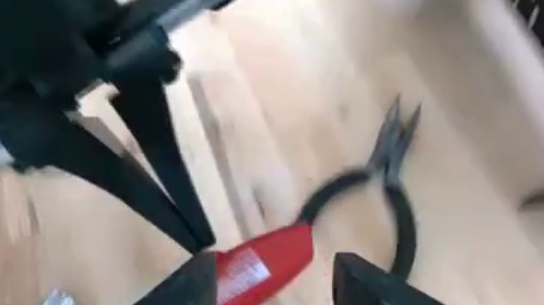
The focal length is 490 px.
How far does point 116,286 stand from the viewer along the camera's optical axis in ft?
0.866

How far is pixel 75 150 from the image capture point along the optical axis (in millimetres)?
168

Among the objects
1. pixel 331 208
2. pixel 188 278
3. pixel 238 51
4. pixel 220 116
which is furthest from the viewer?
pixel 238 51

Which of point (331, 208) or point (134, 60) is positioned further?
point (331, 208)

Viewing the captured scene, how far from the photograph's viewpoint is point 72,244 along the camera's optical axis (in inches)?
10.79

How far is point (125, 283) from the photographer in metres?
0.266

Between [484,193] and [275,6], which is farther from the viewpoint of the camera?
[275,6]

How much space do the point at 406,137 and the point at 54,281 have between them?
0.811 feet

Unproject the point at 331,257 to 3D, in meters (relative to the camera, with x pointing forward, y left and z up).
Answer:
(0.293, -0.035, -0.064)

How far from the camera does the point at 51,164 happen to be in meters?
0.165

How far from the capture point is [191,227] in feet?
0.632

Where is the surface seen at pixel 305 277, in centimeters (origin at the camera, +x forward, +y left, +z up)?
(28.4, -1.9, -7.3)

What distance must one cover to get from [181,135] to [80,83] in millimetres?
165

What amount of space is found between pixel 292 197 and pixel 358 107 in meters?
0.094

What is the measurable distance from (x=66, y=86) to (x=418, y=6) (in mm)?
353

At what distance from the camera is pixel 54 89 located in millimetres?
161

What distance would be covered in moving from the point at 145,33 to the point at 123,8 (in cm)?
1.3

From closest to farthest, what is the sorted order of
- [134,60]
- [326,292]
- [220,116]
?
[134,60]
[326,292]
[220,116]

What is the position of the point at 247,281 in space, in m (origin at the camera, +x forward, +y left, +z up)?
(0.175, 0.009, -0.047)

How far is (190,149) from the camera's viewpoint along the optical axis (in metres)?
0.323

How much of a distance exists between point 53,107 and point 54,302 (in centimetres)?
12.8

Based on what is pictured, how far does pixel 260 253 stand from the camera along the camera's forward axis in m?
0.180
